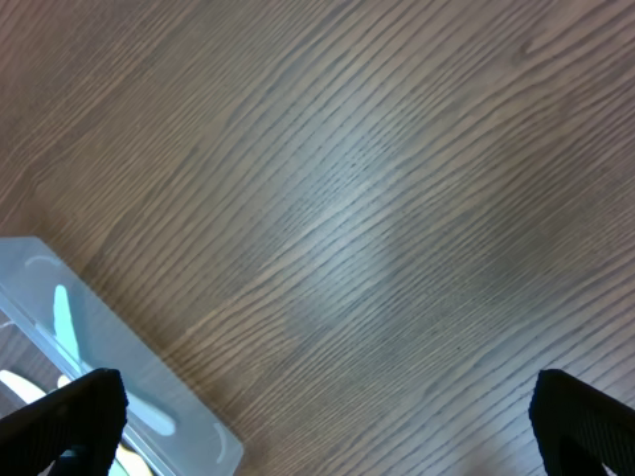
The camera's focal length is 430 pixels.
**Estimate how far from the lens the surface at (446, 409) is.**
0.353 m

**From this vantage point, how far off is the surface at (609, 56)?**
0.300 m

**Depth to the surface at (106, 362), please.**
0.409 m

**Tell me if the surface at (261, 233) is nearer to the camera than 0.9 m.**
Yep

**How far back from the lens is the surface at (609, 94)?**
0.303 m

